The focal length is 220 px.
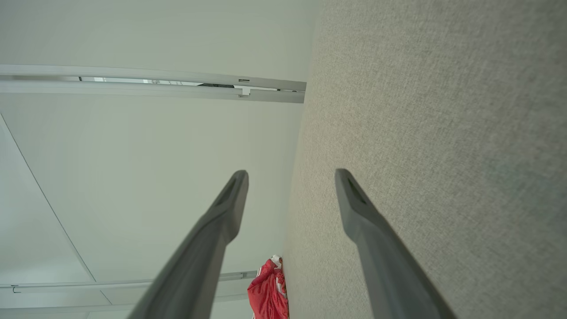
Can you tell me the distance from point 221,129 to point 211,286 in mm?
749

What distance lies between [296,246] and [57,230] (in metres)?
1.040

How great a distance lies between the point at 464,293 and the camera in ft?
0.420

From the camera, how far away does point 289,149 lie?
86.1 centimetres

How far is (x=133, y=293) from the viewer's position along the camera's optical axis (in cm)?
111.6

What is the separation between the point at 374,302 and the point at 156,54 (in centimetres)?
78.8

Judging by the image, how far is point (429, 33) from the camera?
5.56 inches

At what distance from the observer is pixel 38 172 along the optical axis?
2.392 ft

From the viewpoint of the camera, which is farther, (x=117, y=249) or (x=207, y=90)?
(x=117, y=249)

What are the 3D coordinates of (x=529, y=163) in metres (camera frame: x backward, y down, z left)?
(-0.097, 0.002, -0.115)

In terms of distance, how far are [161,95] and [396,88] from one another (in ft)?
2.338

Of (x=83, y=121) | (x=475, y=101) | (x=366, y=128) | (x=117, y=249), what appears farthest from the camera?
(x=117, y=249)

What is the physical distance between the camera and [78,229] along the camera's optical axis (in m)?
0.876

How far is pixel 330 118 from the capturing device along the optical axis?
0.292m

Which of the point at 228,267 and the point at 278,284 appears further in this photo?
the point at 228,267

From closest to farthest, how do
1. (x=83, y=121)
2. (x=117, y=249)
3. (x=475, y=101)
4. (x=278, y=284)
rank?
1. (x=475, y=101)
2. (x=278, y=284)
3. (x=83, y=121)
4. (x=117, y=249)

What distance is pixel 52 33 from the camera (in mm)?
567

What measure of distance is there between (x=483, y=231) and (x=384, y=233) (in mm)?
91

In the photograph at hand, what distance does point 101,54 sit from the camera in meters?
0.615

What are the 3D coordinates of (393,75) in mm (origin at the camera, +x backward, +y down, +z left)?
(-175, -67, -89)

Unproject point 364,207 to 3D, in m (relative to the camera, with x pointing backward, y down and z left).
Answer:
(-0.083, 0.019, -0.031)

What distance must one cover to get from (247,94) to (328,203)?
0.552 meters

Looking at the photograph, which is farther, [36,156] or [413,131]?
[36,156]
